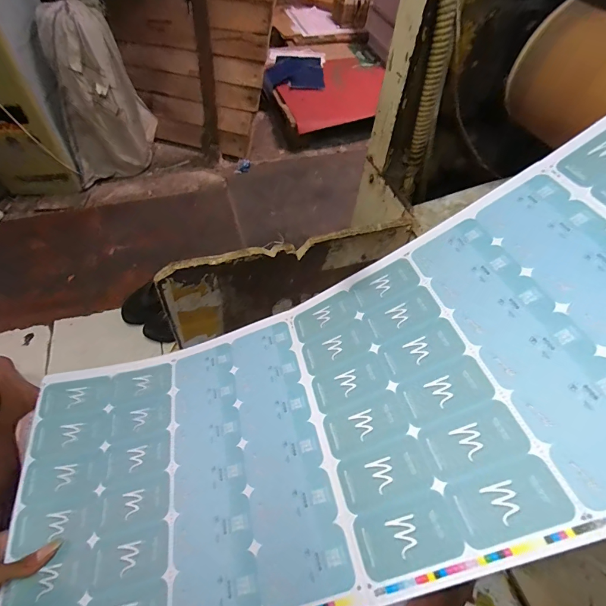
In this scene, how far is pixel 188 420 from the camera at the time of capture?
50.4 cm

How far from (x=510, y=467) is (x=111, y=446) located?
1.589 feet

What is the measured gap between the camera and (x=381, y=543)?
35.8 cm

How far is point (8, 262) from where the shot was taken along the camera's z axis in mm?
1207

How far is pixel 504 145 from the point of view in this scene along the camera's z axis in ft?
2.588

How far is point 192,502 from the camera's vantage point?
43.3cm

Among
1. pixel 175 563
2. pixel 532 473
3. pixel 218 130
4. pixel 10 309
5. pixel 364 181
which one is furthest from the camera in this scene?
pixel 218 130

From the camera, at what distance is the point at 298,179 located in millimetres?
1524

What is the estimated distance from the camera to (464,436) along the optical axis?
379 mm

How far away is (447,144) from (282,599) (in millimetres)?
827

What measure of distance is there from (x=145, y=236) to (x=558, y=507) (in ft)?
4.214

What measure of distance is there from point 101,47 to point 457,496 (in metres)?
1.504

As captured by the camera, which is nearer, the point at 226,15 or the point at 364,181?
the point at 364,181

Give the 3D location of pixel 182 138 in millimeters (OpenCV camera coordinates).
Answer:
(-573, -778, 1653)

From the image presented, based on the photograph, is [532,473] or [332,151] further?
[332,151]

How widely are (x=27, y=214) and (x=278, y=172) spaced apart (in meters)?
0.997

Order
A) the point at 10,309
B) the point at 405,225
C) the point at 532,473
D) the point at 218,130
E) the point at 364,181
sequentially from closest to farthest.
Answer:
the point at 532,473
the point at 405,225
the point at 364,181
the point at 10,309
the point at 218,130

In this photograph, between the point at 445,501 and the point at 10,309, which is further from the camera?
the point at 10,309

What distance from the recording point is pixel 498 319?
1.381ft

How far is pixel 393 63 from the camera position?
664mm

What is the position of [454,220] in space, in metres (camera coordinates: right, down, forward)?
(0.210, -0.115, 0.509)

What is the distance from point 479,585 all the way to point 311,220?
1148mm

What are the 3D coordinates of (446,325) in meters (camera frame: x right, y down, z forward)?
(0.172, 0.027, 0.446)
